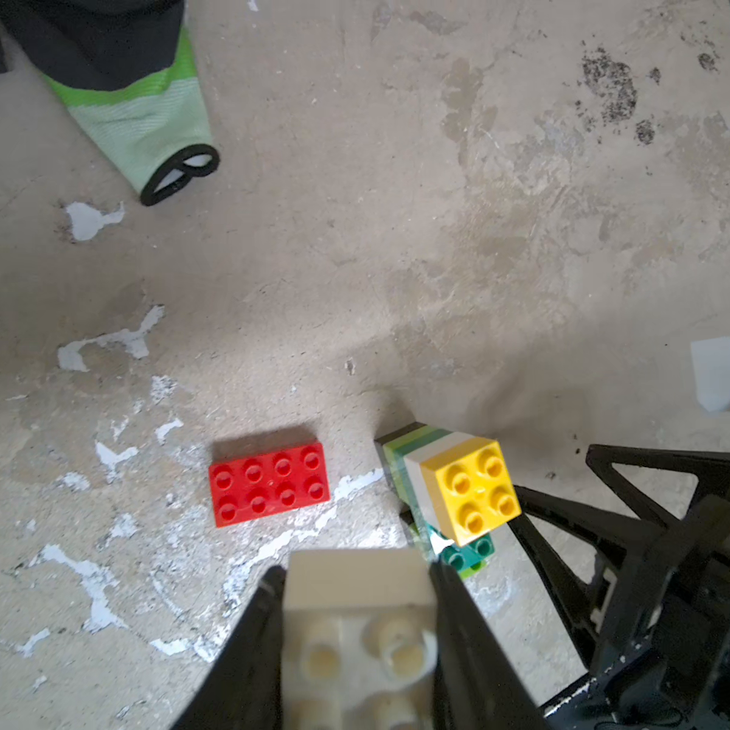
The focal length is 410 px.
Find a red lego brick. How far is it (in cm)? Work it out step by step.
Location: (273, 482)
Edges: (212, 496), (326, 472)
Apparent size = sqrt((326 - 212)^2 + (496 - 472)^2) = 116 px
True size: about 6.3 cm
Distance from the camera = focal length * true size / apparent size = 410 * 6.3 / 116 = 22.3 cm
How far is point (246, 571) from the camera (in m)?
0.242
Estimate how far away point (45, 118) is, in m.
0.229
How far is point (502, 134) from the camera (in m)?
0.298
